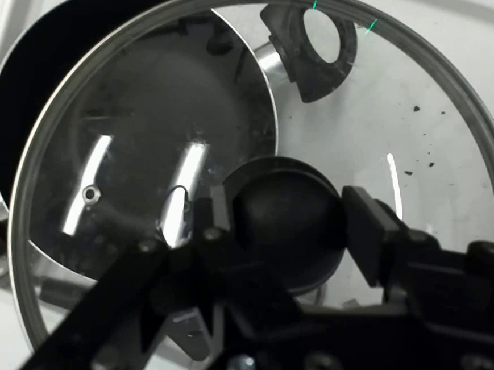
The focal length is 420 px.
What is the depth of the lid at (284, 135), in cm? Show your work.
True size ≈ 24.3 cm
Opposite edges: (15, 188), (479, 98)
Size in the image = √((479 - 15)² + (188 - 98)²) = 473 px
Distance = focal length · true size / size in the image = 420 · 24.3 / 473 = 21.6 cm
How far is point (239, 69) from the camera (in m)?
0.232
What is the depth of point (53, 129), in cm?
22.2
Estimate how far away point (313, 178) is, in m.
0.169
